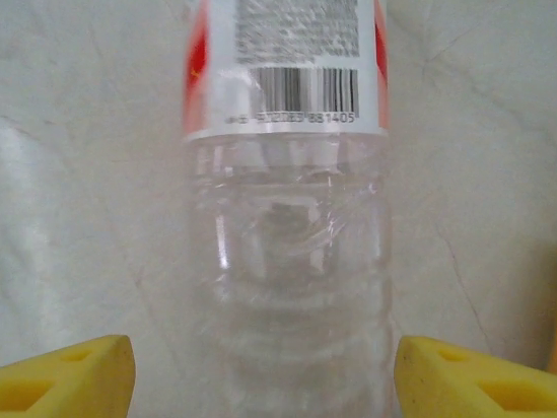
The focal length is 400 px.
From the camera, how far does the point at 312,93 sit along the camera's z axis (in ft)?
0.333

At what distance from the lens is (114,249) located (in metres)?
0.159

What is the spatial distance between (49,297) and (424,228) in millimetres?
156

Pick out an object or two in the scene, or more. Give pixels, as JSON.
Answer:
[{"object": "clear bottle", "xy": [289, 268]}]

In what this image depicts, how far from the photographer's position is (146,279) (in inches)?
6.29

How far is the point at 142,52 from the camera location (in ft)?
0.529

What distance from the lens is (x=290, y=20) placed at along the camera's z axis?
10.1 centimetres

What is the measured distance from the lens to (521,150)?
0.169 m

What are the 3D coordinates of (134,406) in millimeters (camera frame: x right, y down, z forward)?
(-59, 80, 159)

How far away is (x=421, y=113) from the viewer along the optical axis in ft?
0.547

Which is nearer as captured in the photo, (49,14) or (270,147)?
(270,147)

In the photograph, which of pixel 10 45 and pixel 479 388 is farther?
pixel 10 45

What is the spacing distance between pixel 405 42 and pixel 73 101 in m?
0.139

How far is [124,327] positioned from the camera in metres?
0.159

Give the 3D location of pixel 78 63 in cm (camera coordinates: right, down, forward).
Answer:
(-8.3, -6.0, 16.0)

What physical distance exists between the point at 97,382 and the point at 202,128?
0.065 metres

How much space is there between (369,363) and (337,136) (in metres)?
0.099

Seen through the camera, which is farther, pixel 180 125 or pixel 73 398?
pixel 180 125
